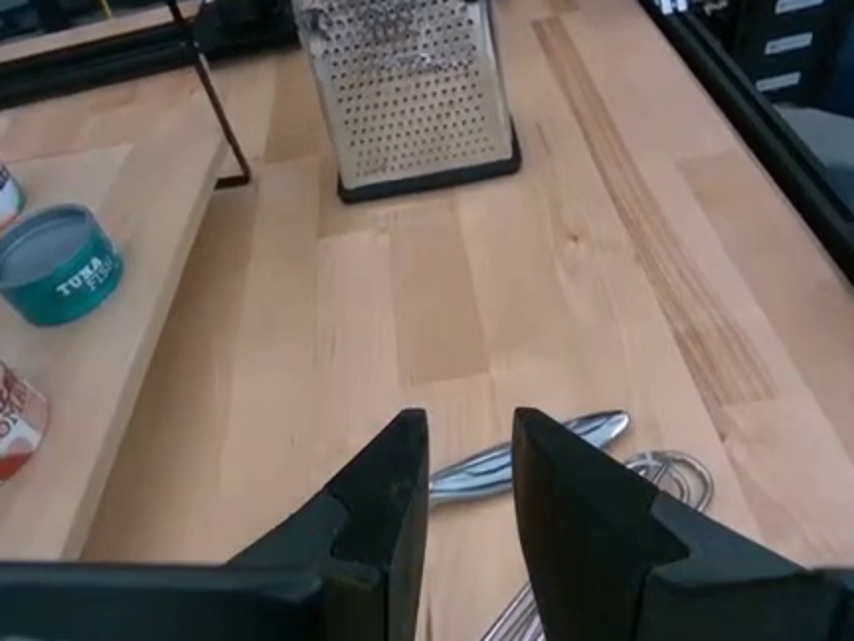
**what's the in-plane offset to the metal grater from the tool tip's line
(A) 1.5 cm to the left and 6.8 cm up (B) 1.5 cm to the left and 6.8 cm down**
(A) 1.5 cm to the left and 6.8 cm up

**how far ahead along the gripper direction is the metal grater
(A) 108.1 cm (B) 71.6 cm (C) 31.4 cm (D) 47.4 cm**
(C) 31.4 cm

